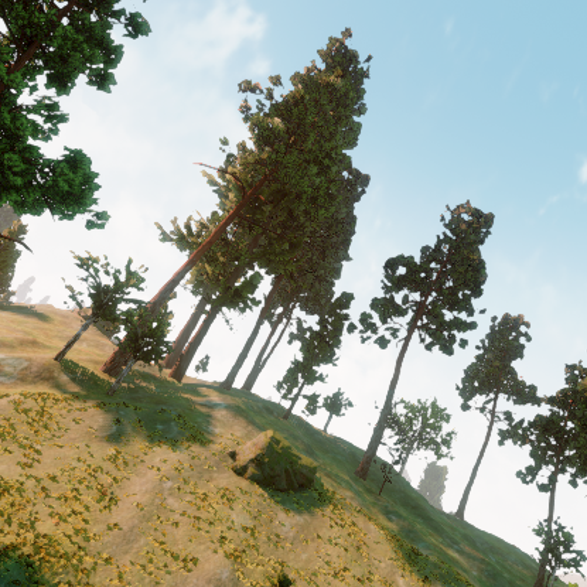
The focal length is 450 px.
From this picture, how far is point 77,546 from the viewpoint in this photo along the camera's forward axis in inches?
899

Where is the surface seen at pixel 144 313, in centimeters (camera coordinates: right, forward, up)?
(-1317, 4406, -151)

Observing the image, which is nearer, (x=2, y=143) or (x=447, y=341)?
(x=2, y=143)

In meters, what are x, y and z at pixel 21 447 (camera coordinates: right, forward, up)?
(-14.71, 28.45, -8.30)

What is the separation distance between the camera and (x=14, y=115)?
1425 cm

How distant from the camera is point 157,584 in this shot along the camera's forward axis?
22.8 meters

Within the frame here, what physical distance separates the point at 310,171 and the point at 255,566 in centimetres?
3379

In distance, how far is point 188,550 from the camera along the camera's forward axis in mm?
25008

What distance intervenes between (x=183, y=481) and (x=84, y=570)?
8344 millimetres

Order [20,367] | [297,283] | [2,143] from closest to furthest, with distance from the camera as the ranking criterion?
[2,143]
[20,367]
[297,283]

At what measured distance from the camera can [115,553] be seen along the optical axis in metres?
23.5

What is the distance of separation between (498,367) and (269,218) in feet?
125

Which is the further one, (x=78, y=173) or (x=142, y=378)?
(x=142, y=378)

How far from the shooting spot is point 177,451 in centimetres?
3234

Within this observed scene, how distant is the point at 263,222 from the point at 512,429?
141 ft

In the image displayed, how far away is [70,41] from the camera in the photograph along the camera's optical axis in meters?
16.1

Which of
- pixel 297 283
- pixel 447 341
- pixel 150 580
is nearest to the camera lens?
pixel 150 580

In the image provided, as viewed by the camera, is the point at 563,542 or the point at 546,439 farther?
the point at 546,439

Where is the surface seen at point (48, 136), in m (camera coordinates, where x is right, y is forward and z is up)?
(-9.76, 19.39, 6.50)

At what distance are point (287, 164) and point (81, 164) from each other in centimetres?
3739

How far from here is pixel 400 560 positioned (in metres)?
31.2

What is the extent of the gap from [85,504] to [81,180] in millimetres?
18073

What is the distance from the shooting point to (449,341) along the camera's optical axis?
2079 inches
